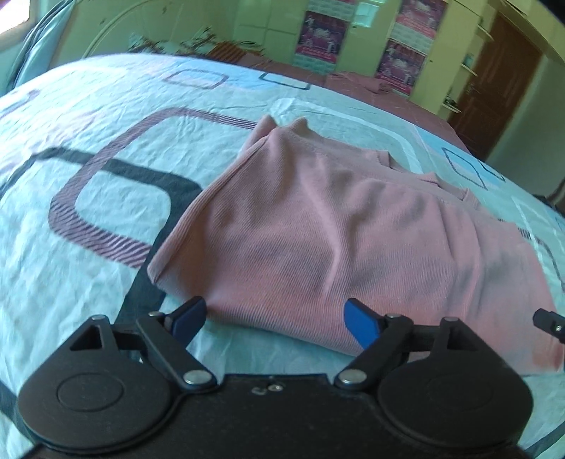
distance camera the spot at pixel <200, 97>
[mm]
352 mm
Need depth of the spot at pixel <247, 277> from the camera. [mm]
174 mm
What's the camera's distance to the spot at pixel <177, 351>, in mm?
70 mm
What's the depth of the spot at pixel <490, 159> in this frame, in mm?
2452 mm
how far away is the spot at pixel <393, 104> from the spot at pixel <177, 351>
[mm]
1746 mm
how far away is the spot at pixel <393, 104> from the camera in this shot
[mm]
1368 mm
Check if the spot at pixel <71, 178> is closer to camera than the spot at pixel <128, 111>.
yep
